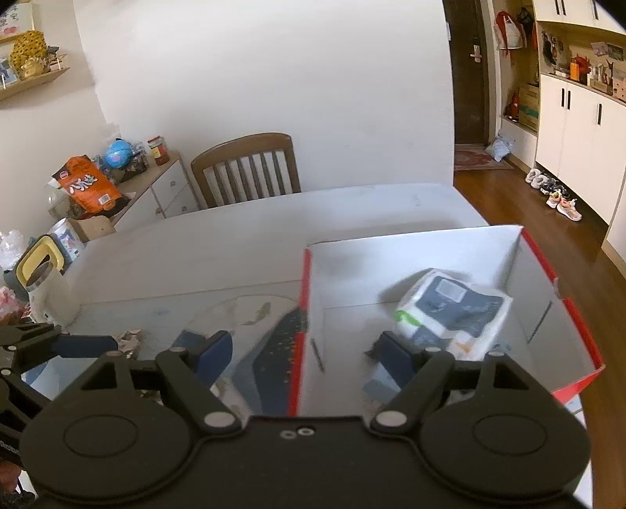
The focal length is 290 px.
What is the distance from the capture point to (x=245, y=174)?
1.16 m

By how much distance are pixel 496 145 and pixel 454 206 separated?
230.1cm

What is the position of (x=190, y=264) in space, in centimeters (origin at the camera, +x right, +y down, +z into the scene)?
(-21.7, -1.0, 51.4)

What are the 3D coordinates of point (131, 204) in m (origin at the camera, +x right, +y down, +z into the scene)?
(-0.571, -0.212, 0.811)

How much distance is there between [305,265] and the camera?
11.72 inches

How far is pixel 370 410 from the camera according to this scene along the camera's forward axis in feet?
0.85

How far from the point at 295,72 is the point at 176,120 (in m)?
0.53

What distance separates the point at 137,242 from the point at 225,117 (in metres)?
0.67

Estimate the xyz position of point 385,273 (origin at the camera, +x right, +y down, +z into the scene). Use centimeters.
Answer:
(9.0, 0.3, 32.7)

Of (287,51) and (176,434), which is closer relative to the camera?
(176,434)

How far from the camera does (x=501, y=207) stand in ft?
5.20

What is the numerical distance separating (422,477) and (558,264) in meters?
1.72

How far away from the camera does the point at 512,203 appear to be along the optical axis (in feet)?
5.23

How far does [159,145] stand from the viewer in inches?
41.18

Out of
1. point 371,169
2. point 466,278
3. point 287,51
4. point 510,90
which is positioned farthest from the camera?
point 510,90

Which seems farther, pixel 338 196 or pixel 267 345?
pixel 338 196

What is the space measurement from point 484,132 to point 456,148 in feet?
1.28

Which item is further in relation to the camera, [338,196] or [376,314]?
[338,196]

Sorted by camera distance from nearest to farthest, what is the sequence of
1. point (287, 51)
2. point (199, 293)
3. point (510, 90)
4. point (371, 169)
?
point (199, 293) < point (287, 51) < point (371, 169) < point (510, 90)

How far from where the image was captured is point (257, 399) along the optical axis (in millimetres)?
295

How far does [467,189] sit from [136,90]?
2075mm

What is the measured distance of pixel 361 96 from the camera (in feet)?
3.14

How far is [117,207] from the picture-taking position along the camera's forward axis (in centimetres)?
75.7
